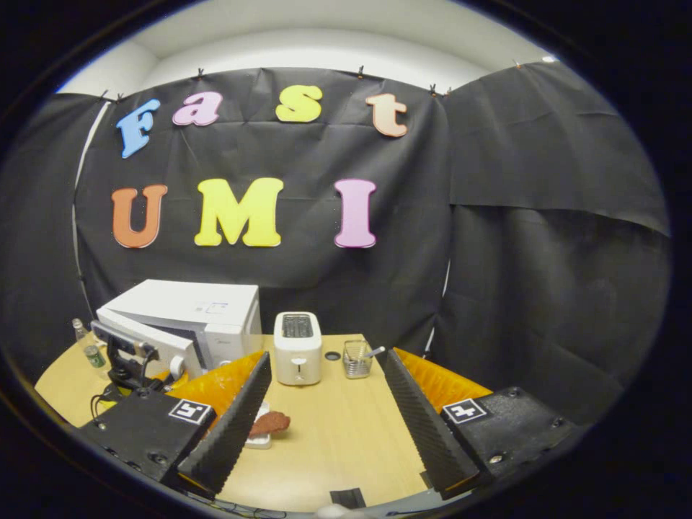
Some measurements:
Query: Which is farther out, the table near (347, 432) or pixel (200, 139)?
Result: pixel (200, 139)
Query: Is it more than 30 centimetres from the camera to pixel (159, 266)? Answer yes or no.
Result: yes
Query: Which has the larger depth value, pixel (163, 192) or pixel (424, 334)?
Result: pixel (424, 334)
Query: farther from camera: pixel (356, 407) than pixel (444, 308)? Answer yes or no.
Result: no
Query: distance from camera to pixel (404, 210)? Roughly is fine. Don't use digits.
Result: ninety-three centimetres
